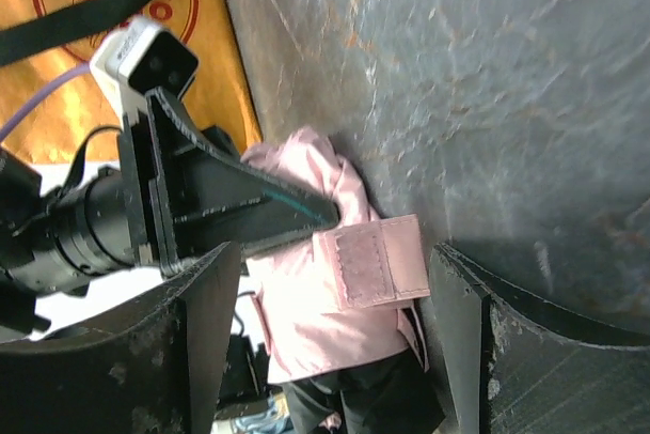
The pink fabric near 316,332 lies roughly 5.3 cm from the fingertips.
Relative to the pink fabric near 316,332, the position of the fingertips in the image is higher.
